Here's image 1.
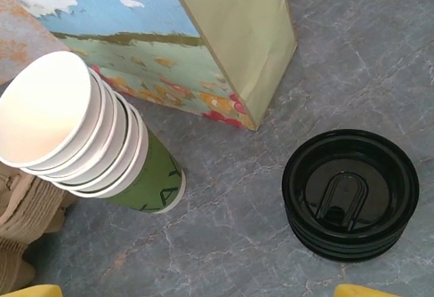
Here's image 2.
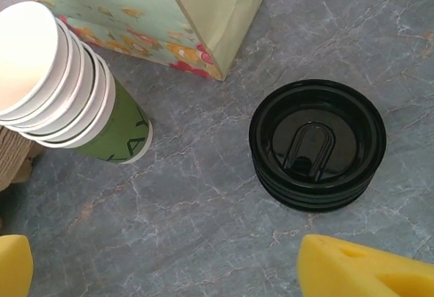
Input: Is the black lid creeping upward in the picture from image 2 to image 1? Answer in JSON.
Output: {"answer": "no"}
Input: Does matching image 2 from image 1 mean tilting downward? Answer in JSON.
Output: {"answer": "yes"}
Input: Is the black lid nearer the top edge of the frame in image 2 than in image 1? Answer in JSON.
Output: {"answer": "yes"}
